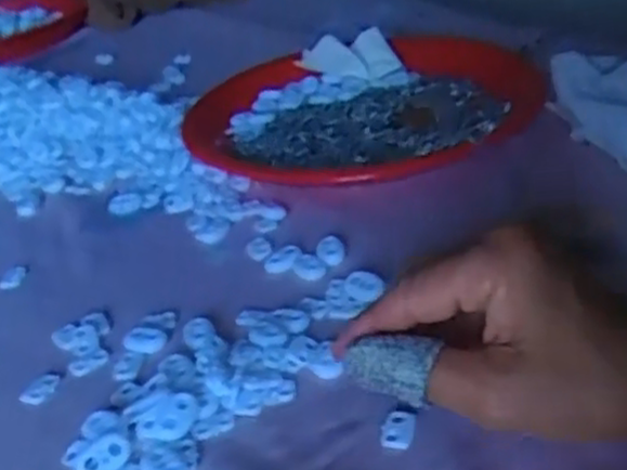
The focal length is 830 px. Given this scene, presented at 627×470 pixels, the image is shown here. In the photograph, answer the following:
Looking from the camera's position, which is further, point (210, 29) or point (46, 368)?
point (210, 29)

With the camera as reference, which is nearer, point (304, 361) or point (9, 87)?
point (304, 361)

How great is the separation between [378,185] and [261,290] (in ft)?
0.34

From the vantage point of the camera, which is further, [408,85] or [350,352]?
[408,85]

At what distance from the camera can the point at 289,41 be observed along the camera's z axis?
82.6cm

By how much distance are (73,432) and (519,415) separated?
0.20 metres

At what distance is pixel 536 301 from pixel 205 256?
24.3 cm

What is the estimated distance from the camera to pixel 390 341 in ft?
1.04

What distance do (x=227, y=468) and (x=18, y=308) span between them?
0.20 metres

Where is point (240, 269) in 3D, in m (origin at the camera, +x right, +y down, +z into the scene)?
(-0.040, 0.019, 0.471)

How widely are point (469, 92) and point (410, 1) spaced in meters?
0.31

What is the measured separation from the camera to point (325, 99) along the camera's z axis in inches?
25.61

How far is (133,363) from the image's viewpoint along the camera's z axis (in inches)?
16.09

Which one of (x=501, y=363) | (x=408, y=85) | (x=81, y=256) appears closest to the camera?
(x=501, y=363)

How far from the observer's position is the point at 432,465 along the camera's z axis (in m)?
0.32

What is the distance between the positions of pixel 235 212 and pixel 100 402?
0.545ft

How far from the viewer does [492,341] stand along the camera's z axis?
11.95 inches

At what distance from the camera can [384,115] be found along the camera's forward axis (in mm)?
606

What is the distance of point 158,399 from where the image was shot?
36.6 centimetres

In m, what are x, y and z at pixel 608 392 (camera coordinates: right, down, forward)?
(0.103, 0.055, 0.282)

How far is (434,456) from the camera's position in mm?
320

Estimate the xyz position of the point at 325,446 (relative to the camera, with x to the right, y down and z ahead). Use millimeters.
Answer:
(5, 86, 337)

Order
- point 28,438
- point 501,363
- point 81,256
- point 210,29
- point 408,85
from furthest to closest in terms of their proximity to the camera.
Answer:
1. point 210,29
2. point 408,85
3. point 81,256
4. point 28,438
5. point 501,363
